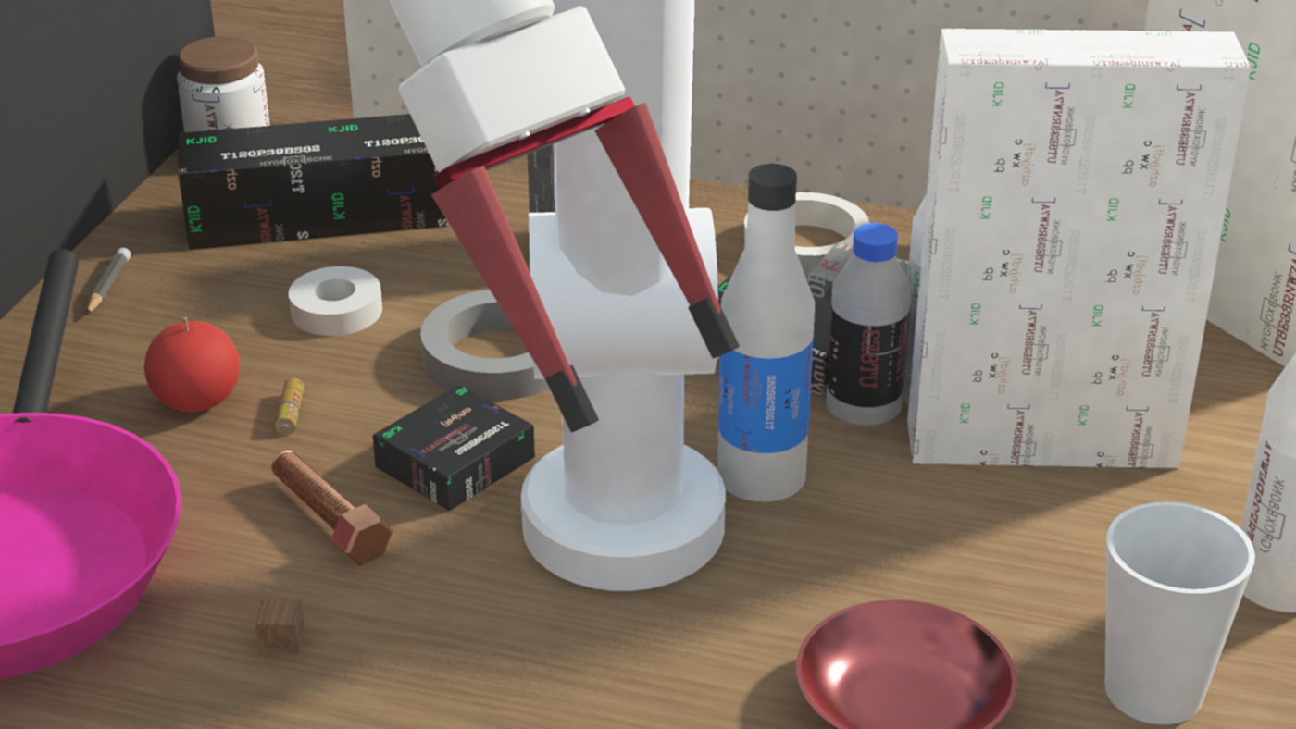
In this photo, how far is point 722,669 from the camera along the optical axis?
49.00 inches

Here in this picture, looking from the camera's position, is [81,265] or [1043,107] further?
[81,265]

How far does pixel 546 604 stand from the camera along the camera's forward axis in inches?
50.95

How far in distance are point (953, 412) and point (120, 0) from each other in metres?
0.758

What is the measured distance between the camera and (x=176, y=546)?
134.2 centimetres

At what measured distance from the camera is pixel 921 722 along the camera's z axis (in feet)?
3.941

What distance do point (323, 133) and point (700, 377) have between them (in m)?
0.395

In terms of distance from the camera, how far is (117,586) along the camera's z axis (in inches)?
51.27

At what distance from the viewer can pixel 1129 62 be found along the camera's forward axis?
124.8cm

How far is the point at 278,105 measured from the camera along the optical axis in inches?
130.75

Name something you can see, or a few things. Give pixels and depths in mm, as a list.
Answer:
- cup (1165, 622): 1152 mm
- bowl (905, 669): 1239 mm

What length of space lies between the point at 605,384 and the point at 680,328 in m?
0.065

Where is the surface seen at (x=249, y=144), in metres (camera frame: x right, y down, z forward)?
(-0.318, -0.176, 1.654)

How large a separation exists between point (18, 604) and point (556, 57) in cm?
63.3

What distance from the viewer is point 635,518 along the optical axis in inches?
51.32

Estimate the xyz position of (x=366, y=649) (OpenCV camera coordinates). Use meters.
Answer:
(-0.171, 0.174, 1.259)

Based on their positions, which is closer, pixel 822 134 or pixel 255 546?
pixel 255 546

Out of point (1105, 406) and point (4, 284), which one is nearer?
point (1105, 406)
